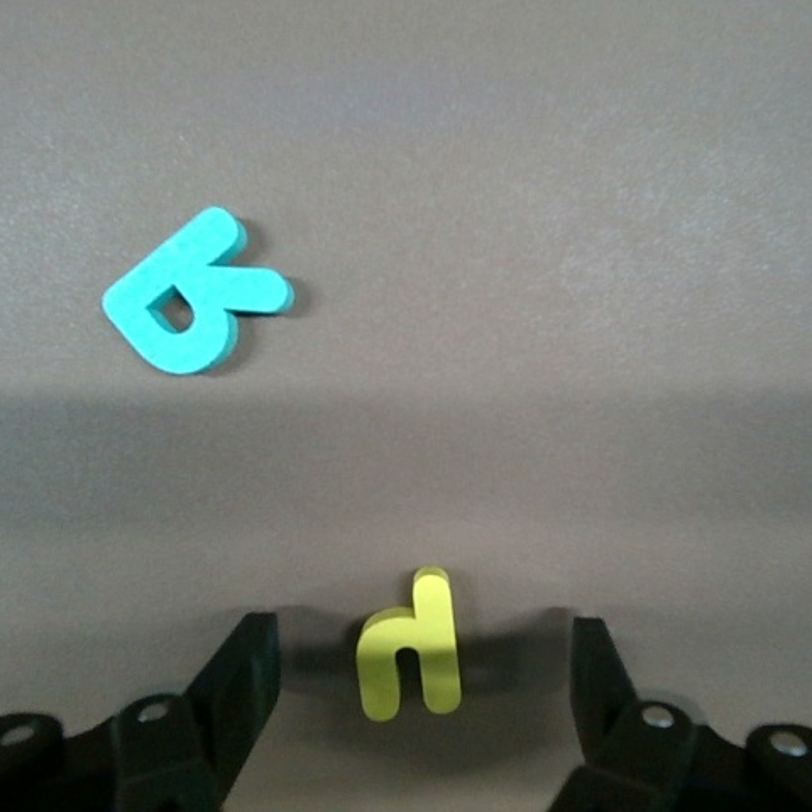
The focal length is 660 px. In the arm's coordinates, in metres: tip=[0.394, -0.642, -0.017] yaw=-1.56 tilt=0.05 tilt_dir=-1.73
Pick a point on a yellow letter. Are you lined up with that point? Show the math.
Yellow letter: pixel (423, 626)
Where the gripper would land: (424, 661)
Gap right in the picture ≈ 0.000 m
Gap up in the picture ≈ 0.015 m
Picture right, in the arm's axes = (cos(yaw), sin(yaw)) = (cos(-1.56), sin(-1.56)) = (0.011, -1.000)
Picture up, in the arm's axes = (-sin(yaw), cos(yaw)) = (1.000, 0.011)
Move = gap right × picture right + gap up × picture up = 0.000 × (0.011, -1.000) + 0.015 × (1.000, 0.011) = (0.015, 0.000) m
New position = tip + move = (0.394, -0.642) + (0.015, 0.000) = (0.409, -0.642) m
Length of the move = √(0.015² + 0.000²) = 0.015 m
Lined up (within 0.02 m)? 0.015 < 0.02, so yes
